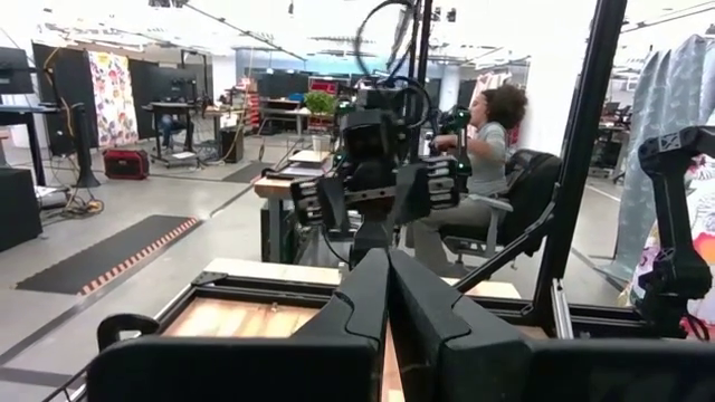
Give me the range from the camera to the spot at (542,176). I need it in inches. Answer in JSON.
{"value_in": 79.6}
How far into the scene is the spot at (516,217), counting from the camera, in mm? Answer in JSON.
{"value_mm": 2113}
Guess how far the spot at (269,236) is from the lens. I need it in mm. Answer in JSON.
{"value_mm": 2144}
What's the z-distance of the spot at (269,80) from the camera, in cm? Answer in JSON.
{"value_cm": 533.1}
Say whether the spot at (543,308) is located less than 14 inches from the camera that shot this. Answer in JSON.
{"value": false}
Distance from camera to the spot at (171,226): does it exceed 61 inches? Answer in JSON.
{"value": true}
